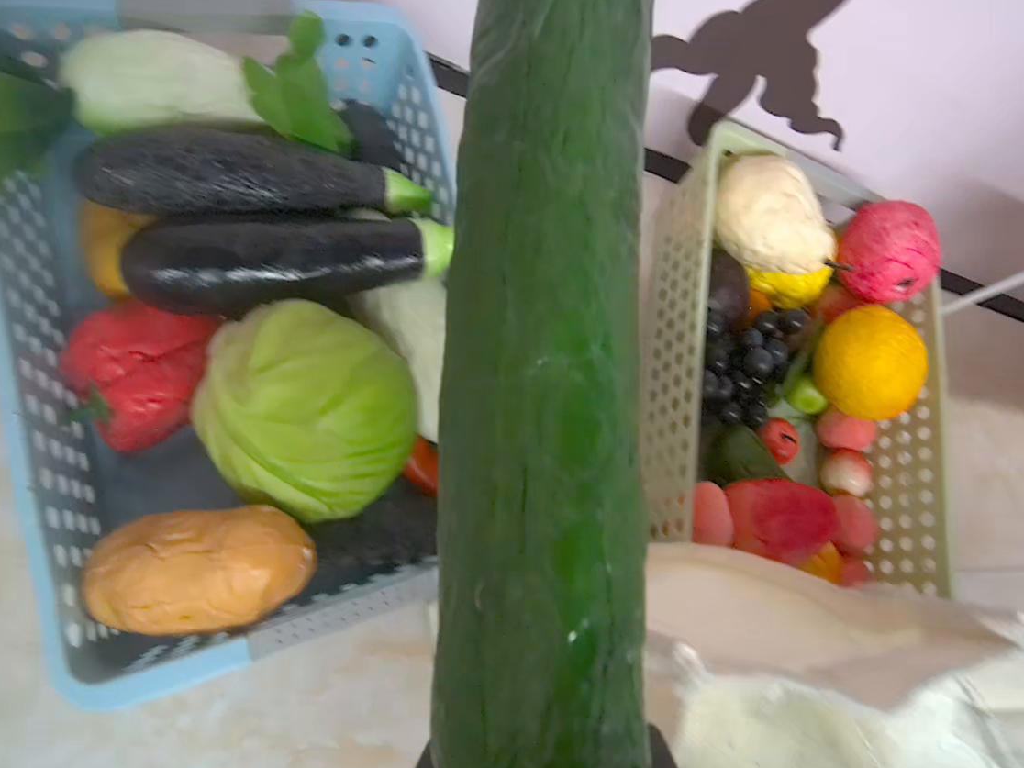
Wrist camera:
Relative to the pale green toy cabbage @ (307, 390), does the long green toy cucumber belong to the background or the foreground of the shot?
the foreground
To drag the pale green toy cabbage away from the centre of the photo, which way should it be pulled, right or left?
left
If the pale green toy cabbage and the long green toy cucumber were packed into a tray keeping their left-to-right order from the photo, which end would the long green toy cucumber go in, right or left?
right
Would it be wrong to say the part of the blue basket @ (87, 489) is in the left half of the picture?
no
